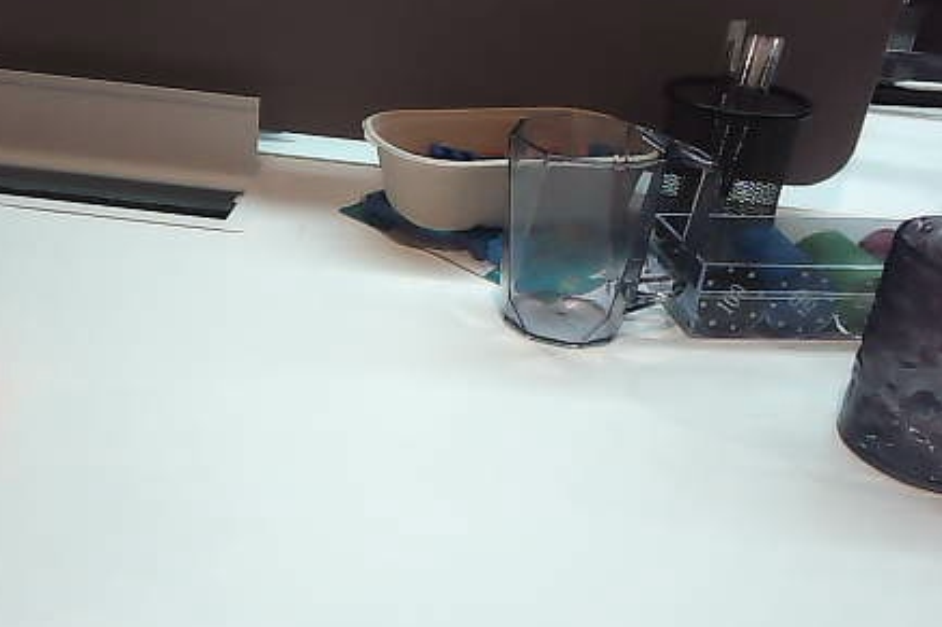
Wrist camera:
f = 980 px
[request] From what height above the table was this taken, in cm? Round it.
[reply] 24
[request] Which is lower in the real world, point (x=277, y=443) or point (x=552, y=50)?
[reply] point (x=277, y=443)
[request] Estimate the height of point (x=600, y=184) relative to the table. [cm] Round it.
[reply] 8
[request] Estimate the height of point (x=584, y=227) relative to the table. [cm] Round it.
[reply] 6
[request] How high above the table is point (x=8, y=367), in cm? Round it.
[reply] 0
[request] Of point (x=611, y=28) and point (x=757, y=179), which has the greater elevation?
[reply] point (x=611, y=28)
